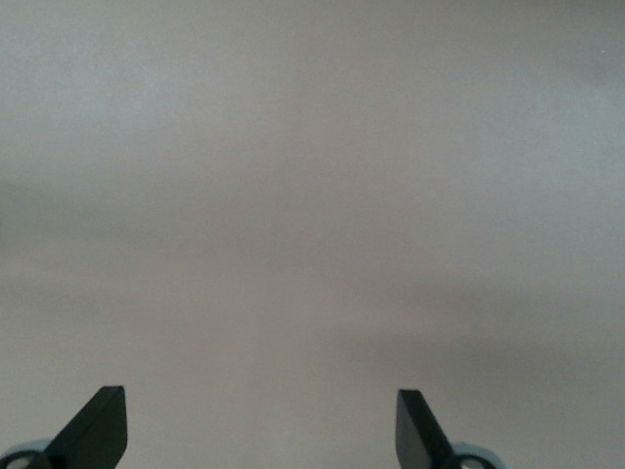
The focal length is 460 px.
the spot at (136, 183) depth from viewpoint: 0.554m
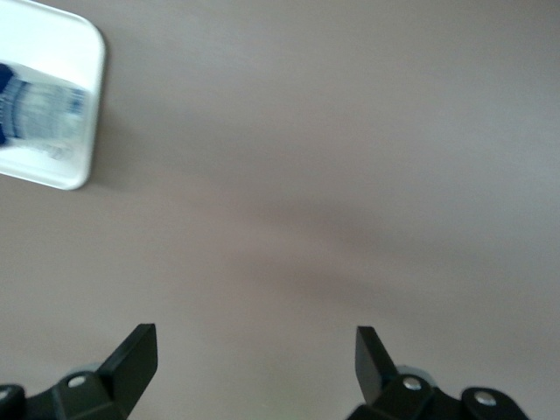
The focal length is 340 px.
the spot at (244, 56) depth from viewpoint: 0.426m
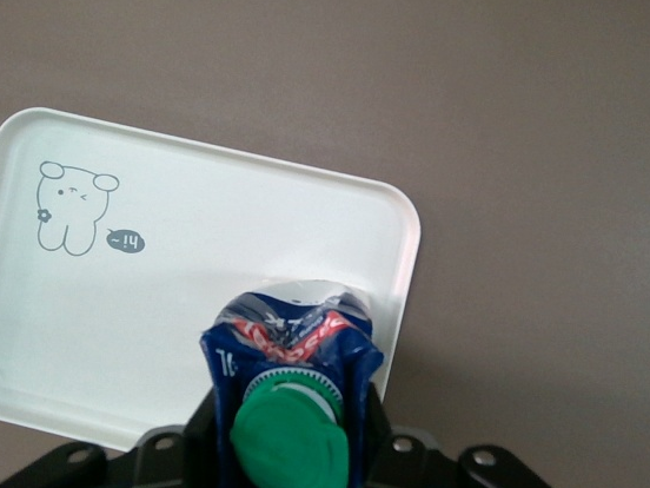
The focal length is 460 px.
the spot at (45, 388) depth from viewpoint: 0.326m
